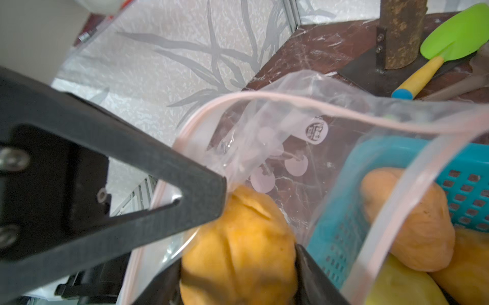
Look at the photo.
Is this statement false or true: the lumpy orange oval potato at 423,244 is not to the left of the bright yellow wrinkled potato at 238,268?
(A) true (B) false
A
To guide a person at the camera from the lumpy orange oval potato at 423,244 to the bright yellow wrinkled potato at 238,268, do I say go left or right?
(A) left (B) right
A
